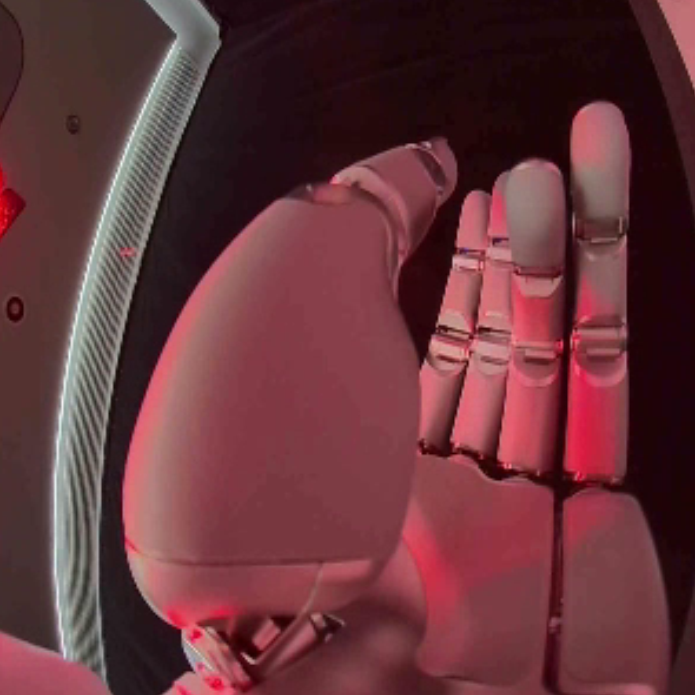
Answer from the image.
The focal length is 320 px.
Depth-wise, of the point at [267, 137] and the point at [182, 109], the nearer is the point at [267, 137].
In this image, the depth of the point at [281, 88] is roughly 98.2cm.
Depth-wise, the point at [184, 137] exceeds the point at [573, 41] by 74.4cm.
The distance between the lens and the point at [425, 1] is 73.6cm.
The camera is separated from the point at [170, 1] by 108.0cm.
